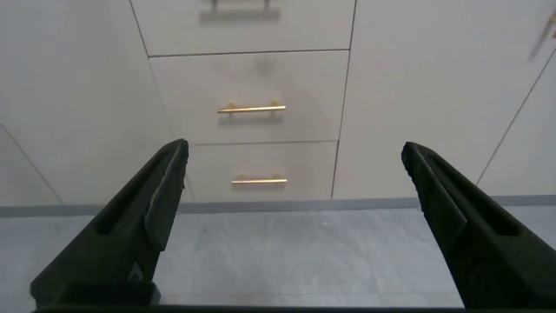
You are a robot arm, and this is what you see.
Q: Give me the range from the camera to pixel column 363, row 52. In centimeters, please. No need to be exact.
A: Maybe 55 cm.
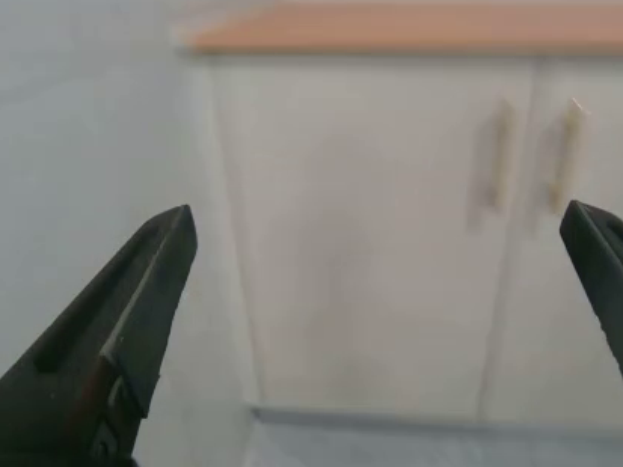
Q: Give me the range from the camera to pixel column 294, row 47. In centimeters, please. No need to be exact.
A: Maybe 60 cm.
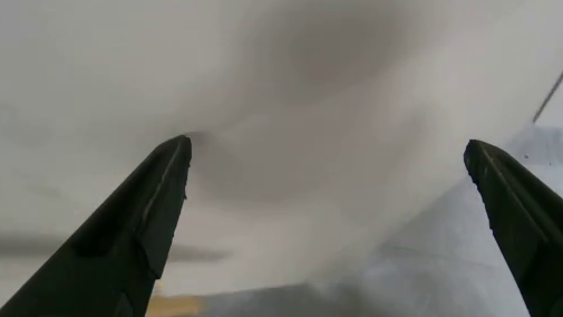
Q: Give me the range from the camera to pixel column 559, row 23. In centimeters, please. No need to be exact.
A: Maybe 31 cm.
